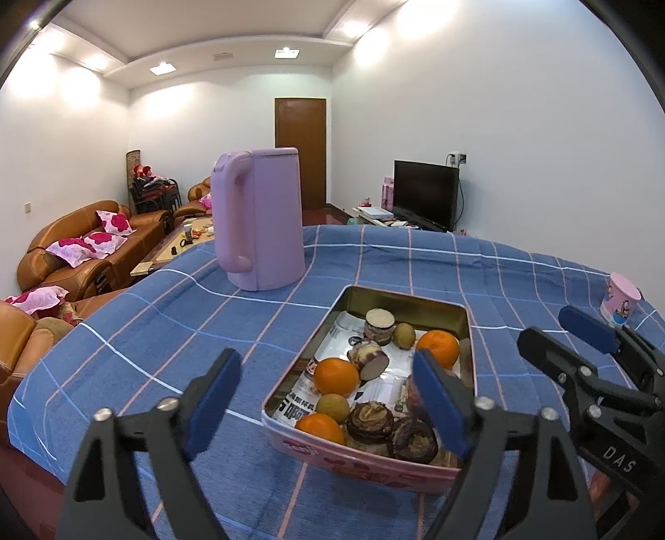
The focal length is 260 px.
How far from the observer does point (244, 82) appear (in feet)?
9.933

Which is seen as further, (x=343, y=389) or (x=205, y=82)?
(x=205, y=82)

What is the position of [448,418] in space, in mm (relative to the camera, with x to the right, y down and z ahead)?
(41, 45, 69)

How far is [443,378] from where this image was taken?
8.4 cm

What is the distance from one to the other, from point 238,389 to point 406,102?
2.528 metres

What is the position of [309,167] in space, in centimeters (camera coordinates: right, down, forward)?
(-27.8, -200.7, 405.2)

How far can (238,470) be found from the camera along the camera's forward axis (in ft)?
0.465

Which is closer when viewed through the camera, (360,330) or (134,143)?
(360,330)

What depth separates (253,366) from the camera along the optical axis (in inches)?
9.44

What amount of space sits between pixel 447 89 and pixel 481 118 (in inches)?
16.85

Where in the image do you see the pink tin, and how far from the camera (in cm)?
(358, 459), 12.7 cm

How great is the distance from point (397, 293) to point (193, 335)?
0.822ft

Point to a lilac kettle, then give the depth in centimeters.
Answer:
[266,224], 35.0 centimeters

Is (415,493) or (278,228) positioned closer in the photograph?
(415,493)

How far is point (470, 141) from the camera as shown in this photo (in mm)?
1298

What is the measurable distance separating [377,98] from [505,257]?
2778 mm

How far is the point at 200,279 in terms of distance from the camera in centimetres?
38.3

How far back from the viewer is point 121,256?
1.637 meters

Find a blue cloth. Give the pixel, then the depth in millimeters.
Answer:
(166,316), 297 millimeters

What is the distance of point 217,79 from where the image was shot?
286.0cm
